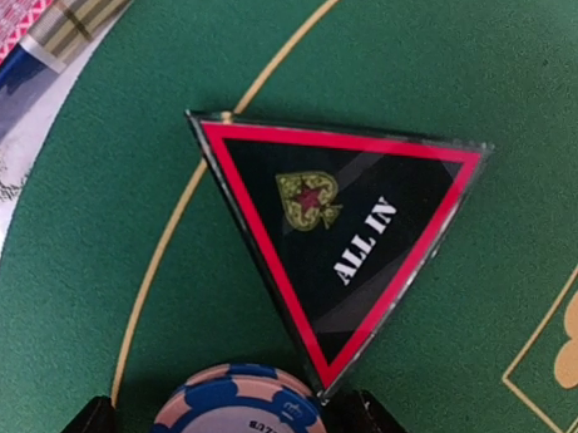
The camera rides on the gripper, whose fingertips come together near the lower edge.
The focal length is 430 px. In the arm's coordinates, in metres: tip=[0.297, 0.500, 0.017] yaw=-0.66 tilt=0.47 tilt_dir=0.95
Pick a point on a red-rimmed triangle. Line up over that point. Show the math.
Red-rimmed triangle: pixel (344, 212)
Going straight down, the gripper lands at: (231, 418)
Gap right in the image ≈ 0.023 m
Gap up in the image ≈ 0.048 m
Image right, in the arm's axes = (cos(yaw), sin(yaw)) = (cos(-0.66), sin(-0.66)) = (0.790, -0.613)
Image up, in the arm's axes = (-sin(yaw), cos(yaw)) = (0.613, 0.790)
Move = gap right × image right + gap up × image up = 0.023 × (0.790, -0.613) + 0.048 × (0.613, 0.790) = (0.048, 0.024) m
Goal = tip + move = (0.297, 0.500) + (0.048, 0.024) = (0.345, 0.524) m
Distance to move = √(0.048² + 0.024²) = 0.054 m
Lined up already (within 0.02 m)? 0.054 ≥ 0.02, so no
